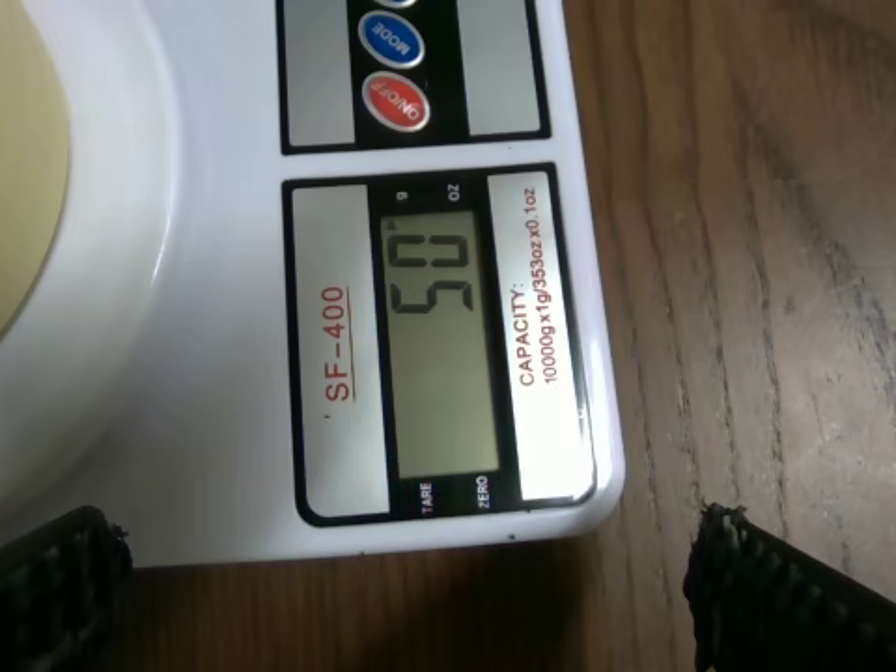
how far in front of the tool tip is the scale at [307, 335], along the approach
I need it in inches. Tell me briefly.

1.4 inches in the pointing direction.

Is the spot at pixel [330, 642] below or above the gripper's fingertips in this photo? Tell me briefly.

In the photo, the spot at pixel [330, 642] is below the gripper's fingertips.

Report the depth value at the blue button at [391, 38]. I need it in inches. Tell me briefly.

Maybe 5.1 inches.

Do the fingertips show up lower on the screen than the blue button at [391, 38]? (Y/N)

Y.

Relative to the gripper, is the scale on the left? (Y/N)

Y.

